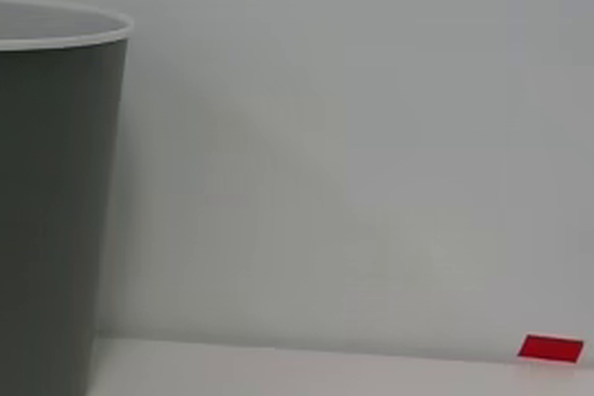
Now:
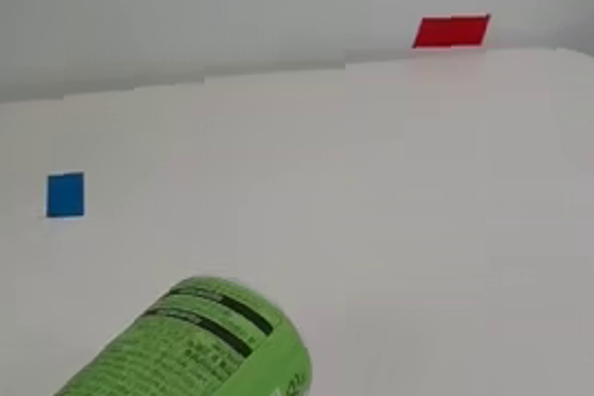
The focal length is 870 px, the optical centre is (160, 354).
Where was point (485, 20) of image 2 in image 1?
[580, 344]
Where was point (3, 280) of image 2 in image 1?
out of view
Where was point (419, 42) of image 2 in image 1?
[523, 353]
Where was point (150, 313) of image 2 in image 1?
out of view
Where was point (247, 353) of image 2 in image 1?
out of view
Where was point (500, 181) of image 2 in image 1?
out of view
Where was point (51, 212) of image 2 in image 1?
out of view
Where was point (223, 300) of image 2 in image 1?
out of view
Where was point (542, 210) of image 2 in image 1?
out of view
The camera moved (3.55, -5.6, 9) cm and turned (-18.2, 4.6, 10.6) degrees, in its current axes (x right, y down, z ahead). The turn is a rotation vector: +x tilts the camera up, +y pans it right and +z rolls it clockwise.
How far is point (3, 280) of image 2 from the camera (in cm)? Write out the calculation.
In image 1: out of view, so can't triangulate
Depth ~ 39.8 cm
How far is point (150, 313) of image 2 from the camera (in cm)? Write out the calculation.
In image 1: out of view, so can't triangulate
Depth ~ 29.2 cm
